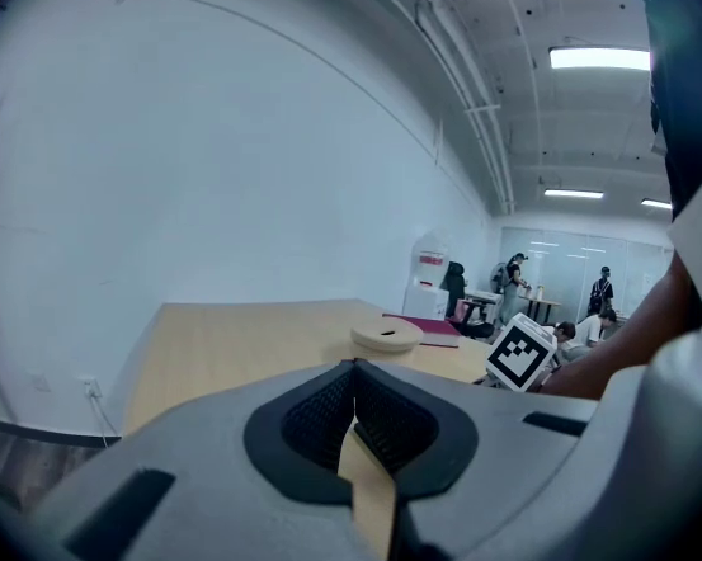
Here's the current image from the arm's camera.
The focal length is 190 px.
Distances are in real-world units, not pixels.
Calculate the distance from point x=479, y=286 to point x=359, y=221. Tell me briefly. Going straight from point x=479, y=286 to point x=359, y=221 covers 4071 millimeters.
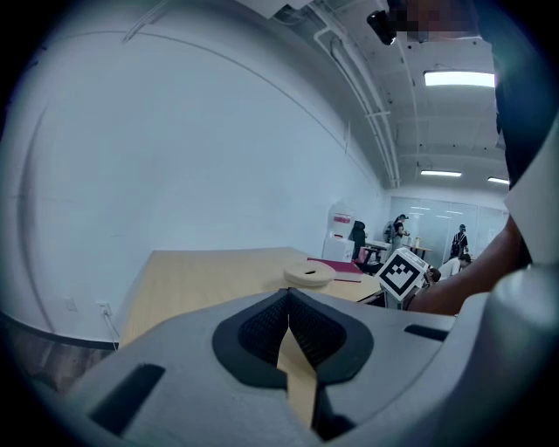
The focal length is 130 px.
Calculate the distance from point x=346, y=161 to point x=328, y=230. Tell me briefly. Going straight from point x=346, y=161 to point x=328, y=230 covers 1120 millimeters.
